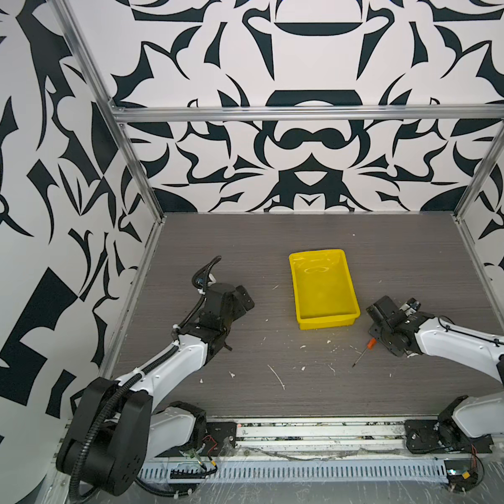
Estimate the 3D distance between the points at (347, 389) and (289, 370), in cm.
16.0
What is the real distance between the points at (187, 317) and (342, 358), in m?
0.441
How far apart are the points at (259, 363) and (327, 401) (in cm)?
20.7
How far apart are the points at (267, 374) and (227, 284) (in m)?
0.297
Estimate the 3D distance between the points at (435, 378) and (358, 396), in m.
0.217
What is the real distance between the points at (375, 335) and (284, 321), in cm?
26.8
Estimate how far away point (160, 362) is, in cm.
51.9
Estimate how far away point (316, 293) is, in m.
1.006
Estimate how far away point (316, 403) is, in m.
0.813
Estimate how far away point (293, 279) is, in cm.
95.7
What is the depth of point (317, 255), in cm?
103.0
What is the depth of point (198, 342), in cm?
60.7
